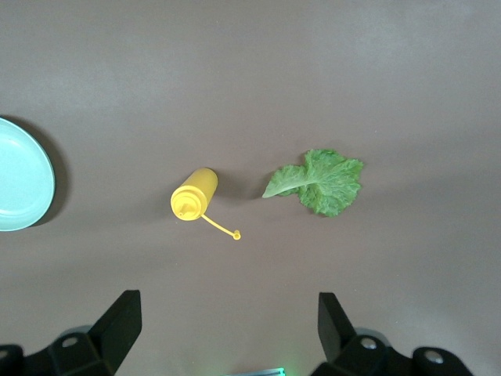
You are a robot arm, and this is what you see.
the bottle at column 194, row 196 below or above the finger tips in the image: above
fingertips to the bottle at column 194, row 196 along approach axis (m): 0.22
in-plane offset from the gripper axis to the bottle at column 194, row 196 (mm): 60 left / 25 up
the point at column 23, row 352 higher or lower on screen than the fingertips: lower
